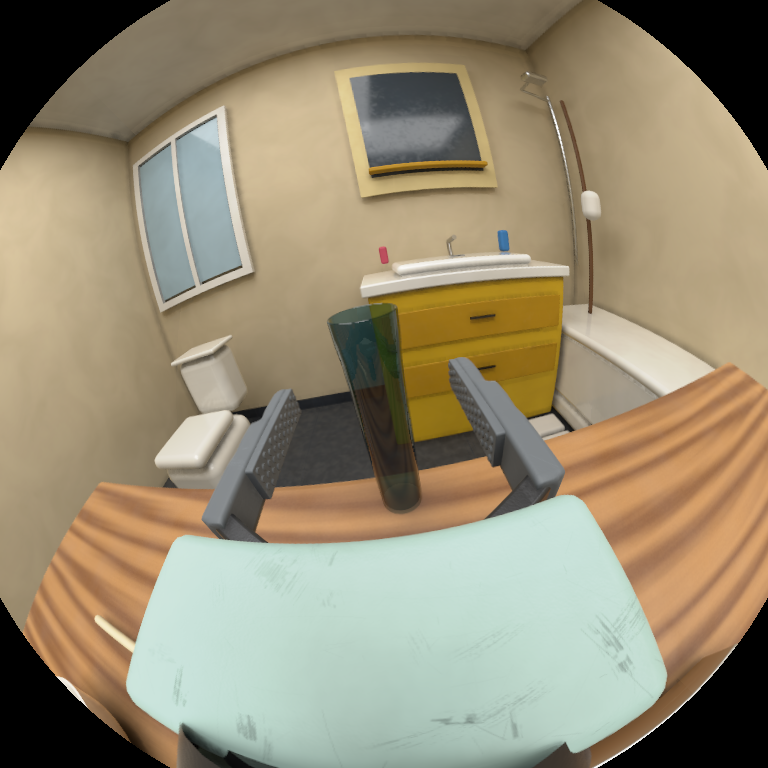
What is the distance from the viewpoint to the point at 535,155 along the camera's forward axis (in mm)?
1096

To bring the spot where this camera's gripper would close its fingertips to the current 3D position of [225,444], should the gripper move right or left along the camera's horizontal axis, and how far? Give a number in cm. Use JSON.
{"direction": "left", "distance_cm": 75.5}

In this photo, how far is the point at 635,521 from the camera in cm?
10.1

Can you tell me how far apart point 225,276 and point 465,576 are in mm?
1847

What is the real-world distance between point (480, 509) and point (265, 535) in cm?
15.3

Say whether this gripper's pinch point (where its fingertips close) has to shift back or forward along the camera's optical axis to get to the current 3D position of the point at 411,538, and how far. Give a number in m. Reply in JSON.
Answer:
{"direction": "back", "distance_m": 0.097}

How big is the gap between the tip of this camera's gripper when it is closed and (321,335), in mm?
1628

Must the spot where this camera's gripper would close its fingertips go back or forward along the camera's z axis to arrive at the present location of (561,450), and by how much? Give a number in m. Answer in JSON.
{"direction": "forward", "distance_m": 0.042}

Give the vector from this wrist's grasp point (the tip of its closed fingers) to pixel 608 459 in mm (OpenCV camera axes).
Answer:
(185, 59, 17)

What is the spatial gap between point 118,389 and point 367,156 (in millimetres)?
2081

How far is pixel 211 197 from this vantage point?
1133 millimetres

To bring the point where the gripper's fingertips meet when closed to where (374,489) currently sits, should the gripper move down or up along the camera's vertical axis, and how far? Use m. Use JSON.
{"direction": "down", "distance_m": 0.077}

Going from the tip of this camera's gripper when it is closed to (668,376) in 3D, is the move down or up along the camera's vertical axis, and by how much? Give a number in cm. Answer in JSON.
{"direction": "up", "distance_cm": 3.0}

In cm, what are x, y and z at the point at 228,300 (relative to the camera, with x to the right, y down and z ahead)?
(-104.8, -56.3, 151.3)

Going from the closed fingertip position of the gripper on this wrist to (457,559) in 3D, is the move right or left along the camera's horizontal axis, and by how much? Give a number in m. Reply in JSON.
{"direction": "right", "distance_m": 0.017}

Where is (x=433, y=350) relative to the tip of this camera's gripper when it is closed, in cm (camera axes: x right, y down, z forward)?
(22.6, -15.0, 102.1)

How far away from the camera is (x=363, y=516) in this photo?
167 mm

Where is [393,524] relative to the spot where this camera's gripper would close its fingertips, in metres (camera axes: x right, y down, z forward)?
(0.013, 0.091, 0.023)

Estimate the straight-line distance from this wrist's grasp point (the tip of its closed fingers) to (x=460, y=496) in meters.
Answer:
0.102

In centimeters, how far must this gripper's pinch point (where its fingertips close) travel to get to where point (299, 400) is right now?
187.1
